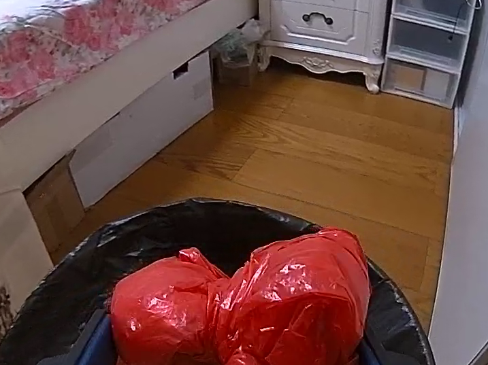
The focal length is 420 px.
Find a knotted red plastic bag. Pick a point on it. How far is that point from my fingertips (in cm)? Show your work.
Where the fingertips would meet: at (233, 328), depth ~ 12.9 cm
Knotted red plastic bag: at (294, 309), depth ~ 9.2 cm
Ahead = object depth - fingertip depth = 9.2 - 12.9 = -3.7 cm
Right of the fingertips ~ 1.3 cm
Down from the fingertips ~ -1.5 cm
Straight-line distance = sqrt(ahead**2 + right**2 + down**2) = sqrt((-3.7)**2 + 1.3**2 + (-1.5)**2) = 4.2 cm
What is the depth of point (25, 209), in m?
0.461
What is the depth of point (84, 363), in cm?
9.1
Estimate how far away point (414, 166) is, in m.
1.249
